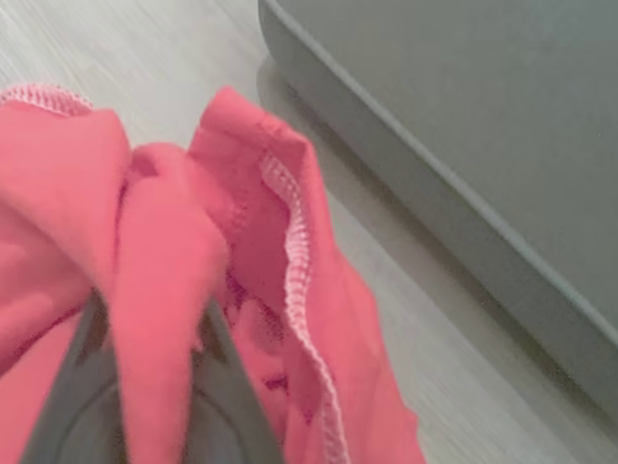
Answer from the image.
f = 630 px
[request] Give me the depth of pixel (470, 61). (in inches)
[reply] 18.1 inches, roughly.
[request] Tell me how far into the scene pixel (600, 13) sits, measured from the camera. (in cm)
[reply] 39.6 centimeters, roughly.
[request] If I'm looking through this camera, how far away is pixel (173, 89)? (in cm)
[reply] About 62.6 centimeters.
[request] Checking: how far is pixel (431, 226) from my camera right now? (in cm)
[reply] I'd say 57.9 centimeters.
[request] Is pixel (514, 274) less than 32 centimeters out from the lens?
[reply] nope
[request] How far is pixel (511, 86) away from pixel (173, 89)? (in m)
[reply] My estimate is 0.327 meters.
